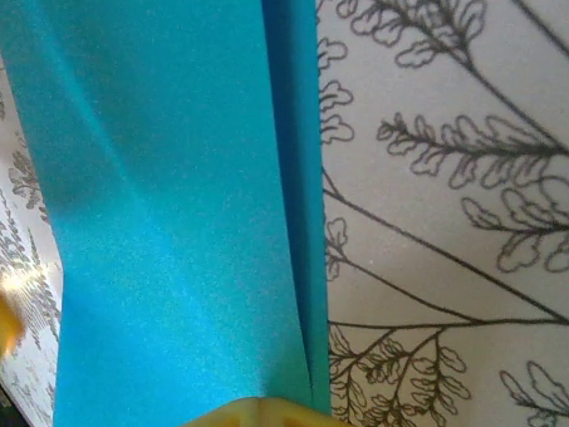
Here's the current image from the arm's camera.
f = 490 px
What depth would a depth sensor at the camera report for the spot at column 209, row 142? Its depth is about 2.9 inches.
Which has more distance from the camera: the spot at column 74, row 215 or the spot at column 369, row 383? I think the spot at column 74, row 215.
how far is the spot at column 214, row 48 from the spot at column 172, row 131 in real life ~0.7 inches
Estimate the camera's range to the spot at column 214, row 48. The depth is 2.6 inches.
